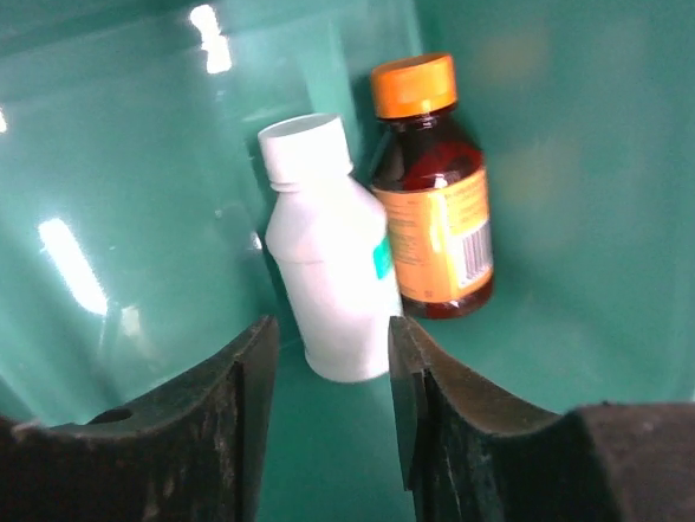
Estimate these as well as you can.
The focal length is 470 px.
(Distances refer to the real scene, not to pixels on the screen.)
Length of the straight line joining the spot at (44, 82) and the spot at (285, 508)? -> About 0.160 metres
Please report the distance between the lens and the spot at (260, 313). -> About 0.205 metres
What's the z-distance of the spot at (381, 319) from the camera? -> About 0.179 metres
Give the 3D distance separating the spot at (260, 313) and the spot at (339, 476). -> About 0.077 metres
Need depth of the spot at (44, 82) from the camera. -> About 0.150 metres
